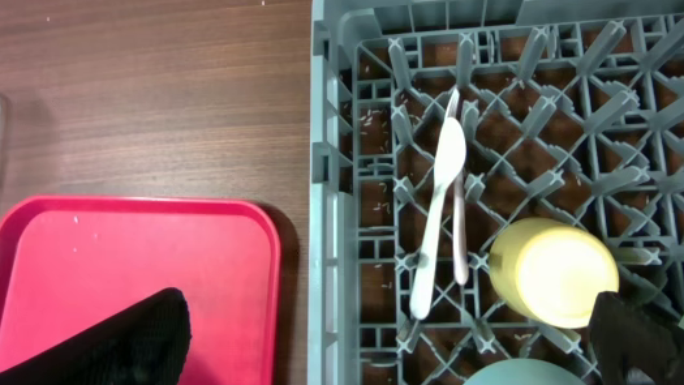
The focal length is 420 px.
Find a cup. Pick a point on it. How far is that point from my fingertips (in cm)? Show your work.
Where the fingertips would meet: at (388, 310), depth ≈ 9.5 cm
Cup: at (551, 261), depth ≈ 24.1 cm
Ahead = object depth − fingertip depth = 24.1 − 9.5 = 14.6 cm
Right of the fingertips ≈ 9.3 cm
Down from the fingertips ≈ 2.6 cm
Total distance = √(ahead² + right² + down²) = √(14.6² + 9.3² + 2.6²) = 17.5 cm
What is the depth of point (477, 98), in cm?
38.2
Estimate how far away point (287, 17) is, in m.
0.435
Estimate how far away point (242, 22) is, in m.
0.441
